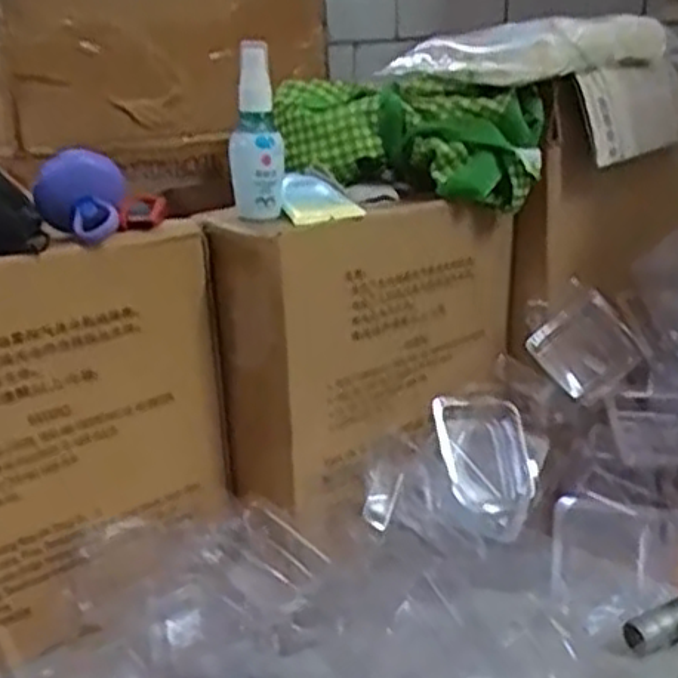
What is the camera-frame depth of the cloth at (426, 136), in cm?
75.6
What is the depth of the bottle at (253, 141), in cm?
65.7
